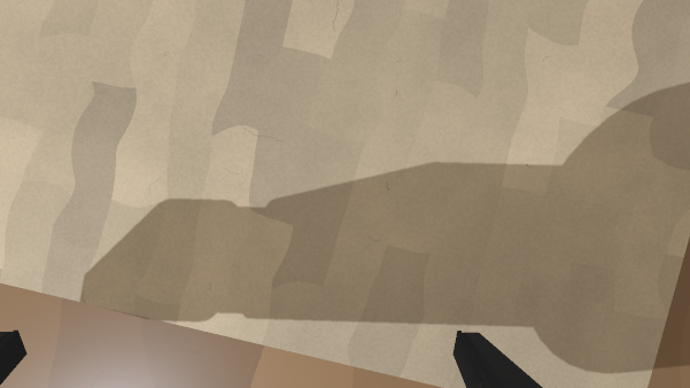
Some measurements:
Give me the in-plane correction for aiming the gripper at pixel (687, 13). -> Right by 11.3 cm, then up by 6.8 cm.
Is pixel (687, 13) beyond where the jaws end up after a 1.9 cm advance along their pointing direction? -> Yes.
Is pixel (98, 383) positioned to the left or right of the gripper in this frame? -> Left.
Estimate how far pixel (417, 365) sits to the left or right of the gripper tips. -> Right by 4.5 cm.
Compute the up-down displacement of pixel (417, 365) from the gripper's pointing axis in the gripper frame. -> Down by 1.6 cm.
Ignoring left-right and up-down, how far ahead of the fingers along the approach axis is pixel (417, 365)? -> 0.8 cm.
